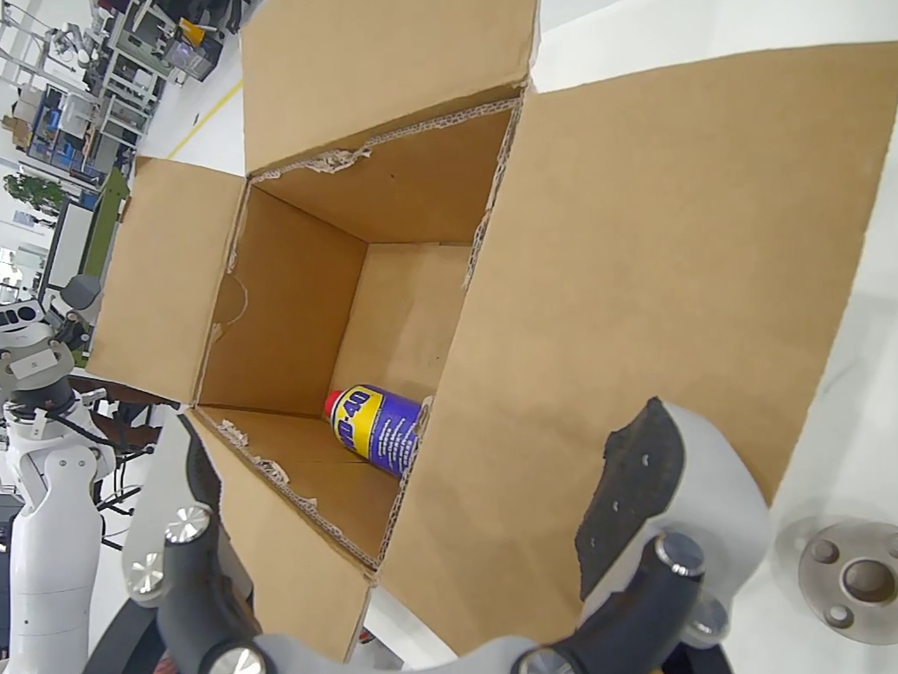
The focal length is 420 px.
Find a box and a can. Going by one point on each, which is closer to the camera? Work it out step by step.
Box: at (531, 265), depth ≈ 16.0 cm
Can: at (374, 420), depth ≈ 35.4 cm
Compare the depths: 16.0 < 35.4
Answer: box
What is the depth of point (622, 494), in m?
0.087
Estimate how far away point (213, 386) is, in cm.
41.4
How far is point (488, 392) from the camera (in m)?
0.168
